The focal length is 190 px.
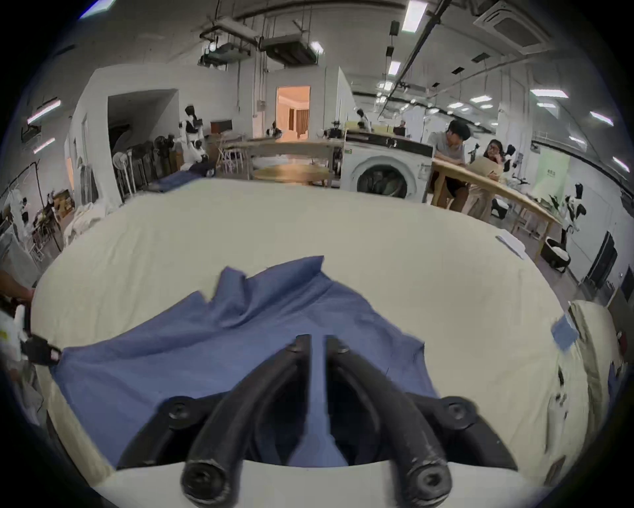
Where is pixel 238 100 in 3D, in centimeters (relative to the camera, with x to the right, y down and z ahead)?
(-241.1, -470.1, 414.9)

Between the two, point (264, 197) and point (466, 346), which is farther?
point (264, 197)

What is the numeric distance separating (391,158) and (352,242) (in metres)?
0.90

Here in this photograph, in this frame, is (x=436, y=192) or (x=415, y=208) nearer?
(x=415, y=208)

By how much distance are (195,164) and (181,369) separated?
3783mm

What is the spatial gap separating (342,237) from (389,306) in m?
0.21

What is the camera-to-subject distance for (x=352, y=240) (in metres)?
0.43

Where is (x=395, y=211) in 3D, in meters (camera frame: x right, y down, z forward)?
(0.276, -0.149, 0.611)

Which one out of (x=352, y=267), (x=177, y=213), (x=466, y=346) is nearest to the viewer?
(x=466, y=346)

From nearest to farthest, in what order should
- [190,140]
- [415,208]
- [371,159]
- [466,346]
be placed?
[466,346] < [415,208] < [371,159] < [190,140]

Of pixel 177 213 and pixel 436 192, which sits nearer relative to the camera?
pixel 177 213

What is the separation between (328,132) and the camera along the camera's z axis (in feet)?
7.18

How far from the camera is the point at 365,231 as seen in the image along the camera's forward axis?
47.5cm

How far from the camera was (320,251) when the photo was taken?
0.39 m

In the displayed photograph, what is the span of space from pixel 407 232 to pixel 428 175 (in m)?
0.82

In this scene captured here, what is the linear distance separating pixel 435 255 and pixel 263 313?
1.322 feet

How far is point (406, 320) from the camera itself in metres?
0.26

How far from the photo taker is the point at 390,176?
1111 millimetres

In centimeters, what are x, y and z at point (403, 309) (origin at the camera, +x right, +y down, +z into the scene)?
(13.8, 8.8, 27.4)

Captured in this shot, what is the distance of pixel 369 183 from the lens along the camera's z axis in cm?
117.8

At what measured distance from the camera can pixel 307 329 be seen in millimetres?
230

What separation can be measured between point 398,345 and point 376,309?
0.242ft

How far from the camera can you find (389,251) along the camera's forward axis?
40.4cm
